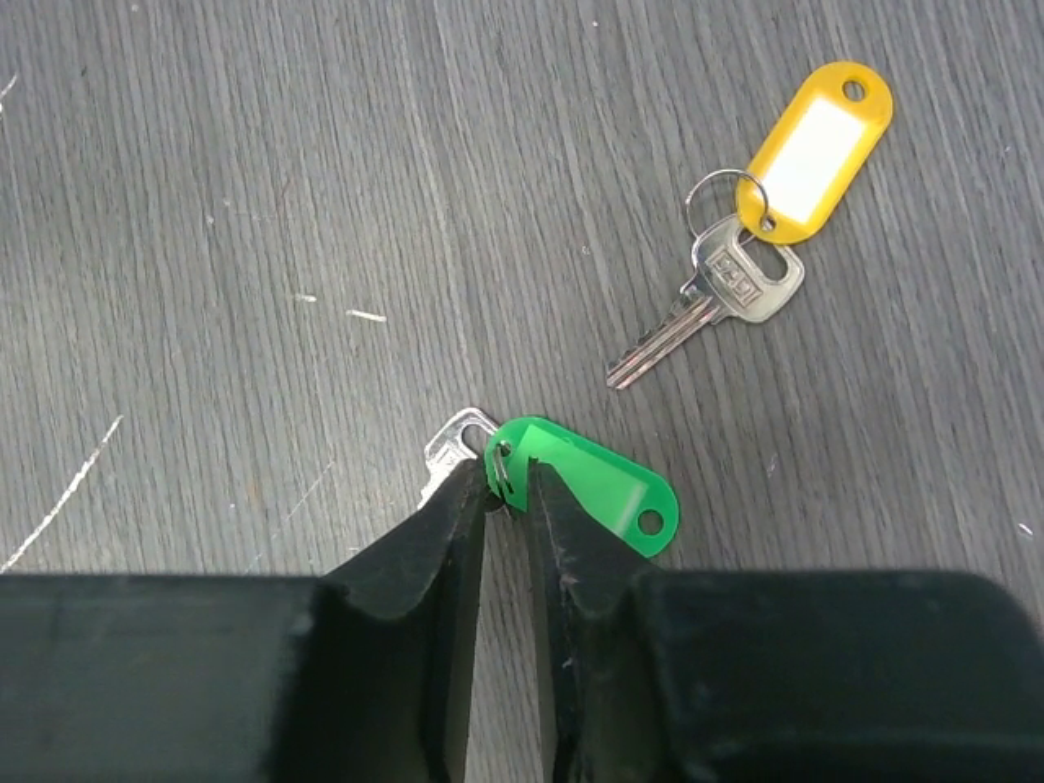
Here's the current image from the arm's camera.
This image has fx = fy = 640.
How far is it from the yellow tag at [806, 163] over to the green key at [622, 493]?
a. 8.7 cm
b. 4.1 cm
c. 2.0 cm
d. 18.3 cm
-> a.
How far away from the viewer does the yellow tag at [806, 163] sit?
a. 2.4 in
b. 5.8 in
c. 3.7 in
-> b.
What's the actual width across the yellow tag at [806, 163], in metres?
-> 0.021 m
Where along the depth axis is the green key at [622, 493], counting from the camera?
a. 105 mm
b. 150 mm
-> b.
